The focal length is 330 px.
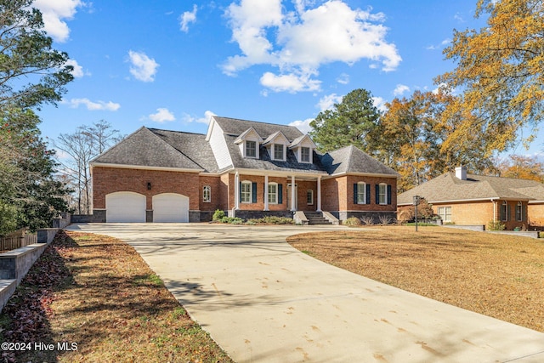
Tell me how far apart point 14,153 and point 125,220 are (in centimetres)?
1325

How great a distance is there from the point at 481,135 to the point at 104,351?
1879 cm

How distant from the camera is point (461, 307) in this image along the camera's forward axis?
5871mm

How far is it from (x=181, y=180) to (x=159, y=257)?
52.0 ft

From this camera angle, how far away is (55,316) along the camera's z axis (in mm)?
4562

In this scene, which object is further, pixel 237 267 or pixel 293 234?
pixel 293 234

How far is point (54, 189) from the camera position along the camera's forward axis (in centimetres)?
2027

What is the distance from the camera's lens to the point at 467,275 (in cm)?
828

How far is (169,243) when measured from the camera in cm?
1095

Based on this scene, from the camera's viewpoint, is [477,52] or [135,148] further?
[135,148]

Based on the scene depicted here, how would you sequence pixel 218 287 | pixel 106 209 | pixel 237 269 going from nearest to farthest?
1. pixel 218 287
2. pixel 237 269
3. pixel 106 209

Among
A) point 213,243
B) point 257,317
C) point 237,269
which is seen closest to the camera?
point 257,317

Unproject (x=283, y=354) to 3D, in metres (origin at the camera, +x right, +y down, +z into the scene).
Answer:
(0.13, 1.99, 3.80)

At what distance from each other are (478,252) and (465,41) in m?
11.1

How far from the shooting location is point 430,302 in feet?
19.8

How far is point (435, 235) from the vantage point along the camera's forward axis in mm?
16703

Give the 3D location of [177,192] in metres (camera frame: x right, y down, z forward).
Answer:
(-6.84, 0.80, 23.73)

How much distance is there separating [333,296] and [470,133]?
1480cm

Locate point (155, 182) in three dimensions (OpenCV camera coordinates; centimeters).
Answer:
(-820, 6, 2308)

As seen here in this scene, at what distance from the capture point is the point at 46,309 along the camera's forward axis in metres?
4.79

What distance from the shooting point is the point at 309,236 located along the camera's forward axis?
45.6ft

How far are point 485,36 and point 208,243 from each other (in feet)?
51.7

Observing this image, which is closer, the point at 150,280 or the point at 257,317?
the point at 257,317
